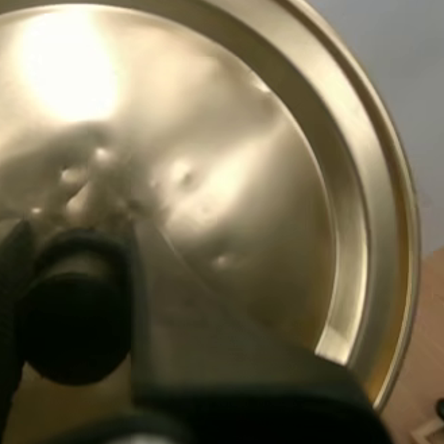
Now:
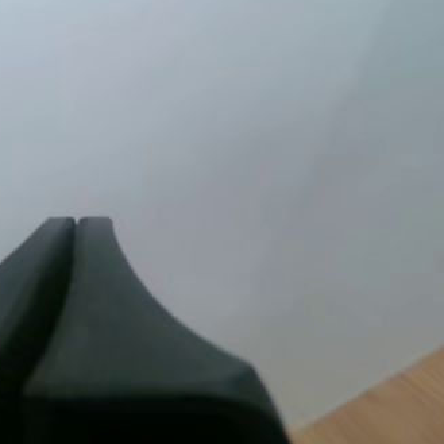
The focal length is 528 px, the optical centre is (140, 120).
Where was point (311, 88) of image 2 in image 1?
[348, 35]
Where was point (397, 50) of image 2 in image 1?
out of view
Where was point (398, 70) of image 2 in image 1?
out of view
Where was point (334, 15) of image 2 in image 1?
out of view
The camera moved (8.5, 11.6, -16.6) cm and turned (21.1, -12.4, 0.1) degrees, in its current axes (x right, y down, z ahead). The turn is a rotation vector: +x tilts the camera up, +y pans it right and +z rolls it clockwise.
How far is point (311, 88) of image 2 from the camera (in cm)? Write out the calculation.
In image 1: (348, 35)
Lens distortion: small
Corrected for the turn = (348, 35) rotated by (-21.1, 12.4, -0.1) degrees = (499, 234)
Shift in x = 499 - 311 = 188 px
Pixels from centre = 499 - 140 = 359 px
Depth = (focal length × move right - pixels from centre × move ahead) / shift = (528 × 8.5 - 359 × (-16.6)) / 188 = (4488 - (-5959.4)) / 188 = 10447.4 / 188 = 55.6 cm
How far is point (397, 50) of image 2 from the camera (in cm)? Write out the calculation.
In image 1: out of view, so can't triangulate
Estimated depth ≈ 56.2 cm
